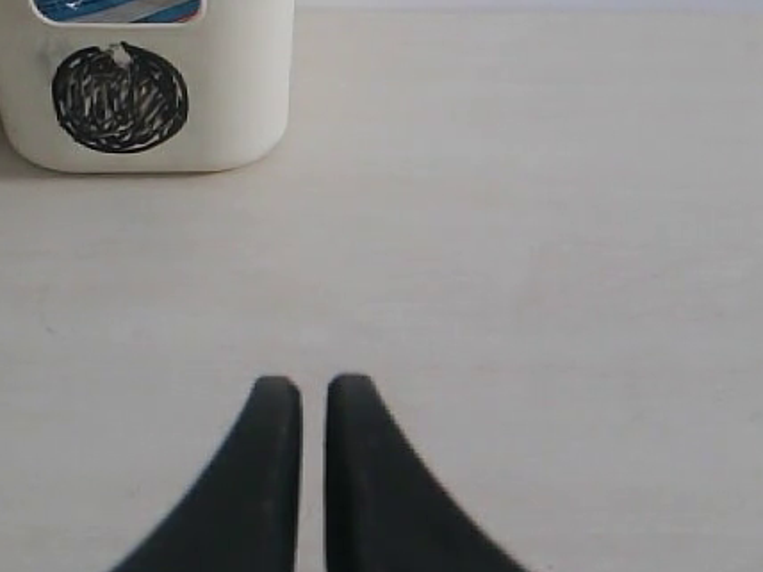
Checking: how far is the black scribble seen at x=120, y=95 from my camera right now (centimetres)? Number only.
44.0
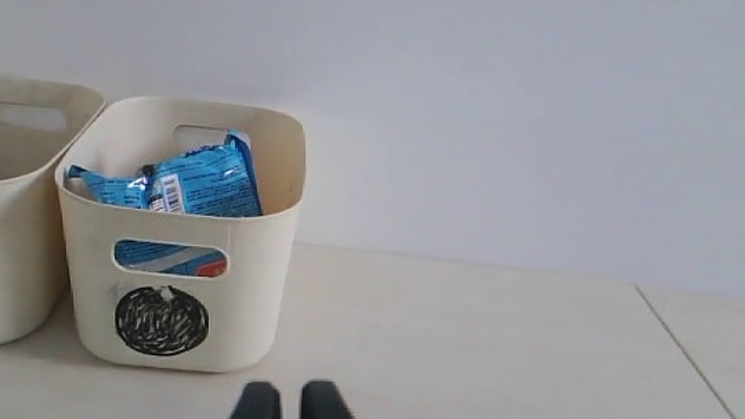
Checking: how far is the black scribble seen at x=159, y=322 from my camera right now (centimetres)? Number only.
49.2
